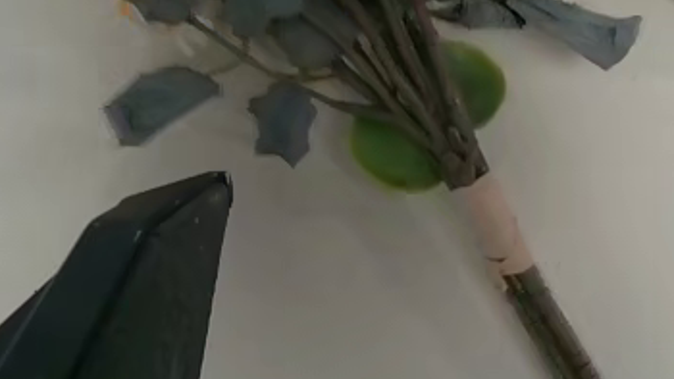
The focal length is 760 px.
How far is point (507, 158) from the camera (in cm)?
19.9
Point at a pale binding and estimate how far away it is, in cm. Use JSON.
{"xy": [495, 226], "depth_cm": 18.6}
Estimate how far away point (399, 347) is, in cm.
18.3
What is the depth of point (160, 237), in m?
0.076
